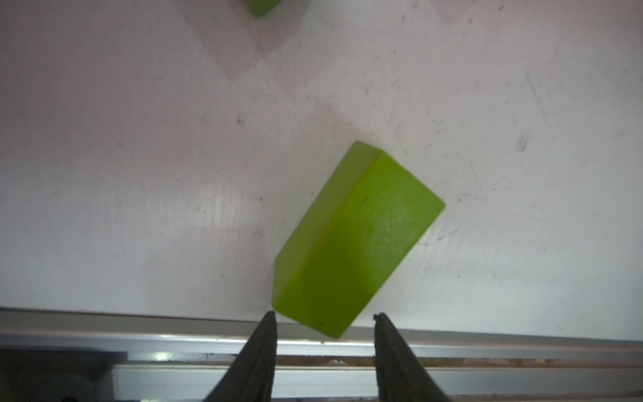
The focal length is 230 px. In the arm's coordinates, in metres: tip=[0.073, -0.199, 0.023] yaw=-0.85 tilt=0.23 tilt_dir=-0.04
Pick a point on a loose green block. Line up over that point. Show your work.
Loose green block: pixel (351, 243)
Where the gripper would land: (322, 324)
Offset right in the image ≈ 0.009 m
Offset up in the image ≈ 0.039 m
Image right, in the arm's axes = (cos(yaw), sin(yaw)) = (cos(-0.85), sin(-0.85)) = (0.660, -0.751)
Image up, in the arm's axes = (-sin(yaw), cos(yaw)) = (0.751, 0.660)
Move = offset right × image right + offset up × image up = 0.009 × (0.660, -0.751) + 0.039 × (0.751, 0.660) = (0.035, 0.019) m
Goal = tip + move = (0.073, -0.199) + (0.035, 0.019) = (0.108, -0.180) m
Length of the move = √(0.035² + 0.019²) = 0.040 m
Lined up before moving (within 0.02 m)? 0.040 ≥ 0.02, so no
